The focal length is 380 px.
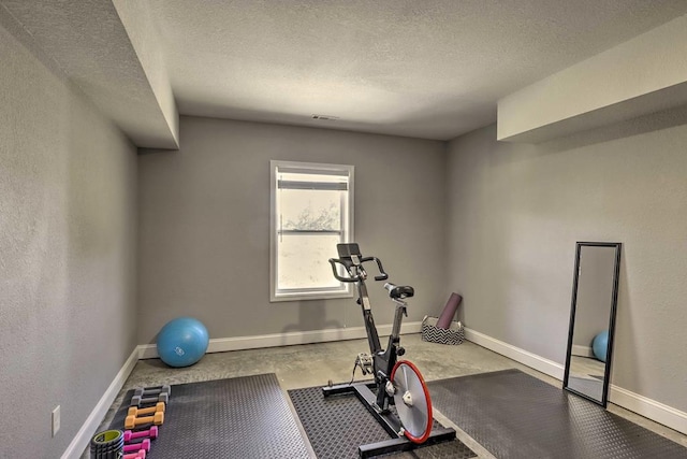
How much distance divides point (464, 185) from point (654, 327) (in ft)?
8.33

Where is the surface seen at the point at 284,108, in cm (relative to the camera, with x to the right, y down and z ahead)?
(-59, -122, 387)

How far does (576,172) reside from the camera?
3.40 meters

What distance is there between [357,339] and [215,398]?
6.75 ft

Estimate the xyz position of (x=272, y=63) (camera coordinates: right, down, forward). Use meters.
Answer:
(-0.53, -1.23, 2.85)

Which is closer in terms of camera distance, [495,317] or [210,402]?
[210,402]

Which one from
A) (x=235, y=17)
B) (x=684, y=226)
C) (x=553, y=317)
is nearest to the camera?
(x=235, y=17)

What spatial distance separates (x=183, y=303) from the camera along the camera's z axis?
13.5 ft

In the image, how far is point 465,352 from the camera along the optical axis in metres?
4.25

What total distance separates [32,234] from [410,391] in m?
2.13

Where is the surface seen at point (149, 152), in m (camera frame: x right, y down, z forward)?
(-2.04, -0.81, 4.05)

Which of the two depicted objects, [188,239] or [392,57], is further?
[188,239]

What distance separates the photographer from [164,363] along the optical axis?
382 cm

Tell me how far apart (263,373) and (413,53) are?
298cm

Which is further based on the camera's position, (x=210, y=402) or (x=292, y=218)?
(x=292, y=218)

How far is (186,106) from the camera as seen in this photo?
3.83 m

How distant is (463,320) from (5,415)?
4.34m

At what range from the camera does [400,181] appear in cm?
498

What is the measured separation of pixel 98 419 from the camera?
102 inches

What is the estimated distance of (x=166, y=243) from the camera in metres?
4.10

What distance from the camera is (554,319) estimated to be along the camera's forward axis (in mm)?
3592

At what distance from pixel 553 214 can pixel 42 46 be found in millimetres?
3923

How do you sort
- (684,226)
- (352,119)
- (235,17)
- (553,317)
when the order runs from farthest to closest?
(352,119) → (553,317) → (684,226) → (235,17)
